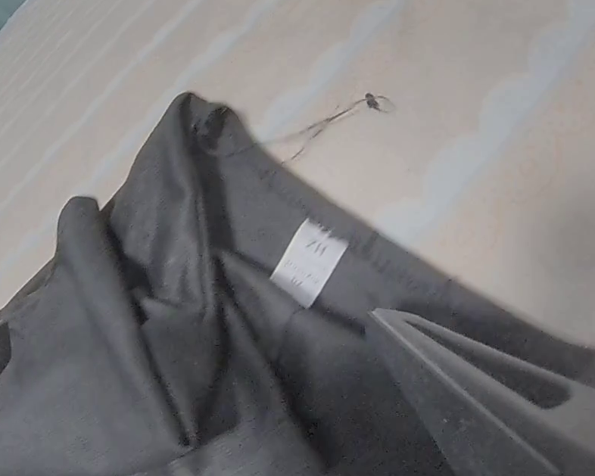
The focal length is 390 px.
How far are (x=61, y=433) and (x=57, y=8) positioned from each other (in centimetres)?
66.4

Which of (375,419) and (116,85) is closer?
(375,419)

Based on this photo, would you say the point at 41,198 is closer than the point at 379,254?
No

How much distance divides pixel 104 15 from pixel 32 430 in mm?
401

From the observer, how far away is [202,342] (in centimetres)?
14.0

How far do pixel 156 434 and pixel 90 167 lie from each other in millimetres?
182

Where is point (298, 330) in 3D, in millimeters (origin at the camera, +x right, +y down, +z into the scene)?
(1, 30, 135)

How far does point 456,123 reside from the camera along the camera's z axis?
0.444 ft

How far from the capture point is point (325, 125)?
0.161m

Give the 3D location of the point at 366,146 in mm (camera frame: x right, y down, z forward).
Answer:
(27, -33, 150)

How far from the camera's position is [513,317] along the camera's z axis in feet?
0.360

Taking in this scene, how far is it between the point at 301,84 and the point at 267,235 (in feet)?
0.240

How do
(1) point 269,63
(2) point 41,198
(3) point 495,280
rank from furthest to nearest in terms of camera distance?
(2) point 41,198, (1) point 269,63, (3) point 495,280

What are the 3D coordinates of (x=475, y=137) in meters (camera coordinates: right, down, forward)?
(0.061, -0.031, 0.131)

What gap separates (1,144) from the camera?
357mm

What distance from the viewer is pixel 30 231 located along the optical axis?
0.807 ft

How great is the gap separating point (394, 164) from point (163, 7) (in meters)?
0.257

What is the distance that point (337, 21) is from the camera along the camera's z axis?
17.7 centimetres

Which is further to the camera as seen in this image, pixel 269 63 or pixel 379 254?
pixel 269 63

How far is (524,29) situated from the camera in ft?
0.429

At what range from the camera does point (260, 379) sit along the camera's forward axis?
0.132 metres

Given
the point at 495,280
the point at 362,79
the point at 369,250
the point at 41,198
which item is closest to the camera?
the point at 495,280
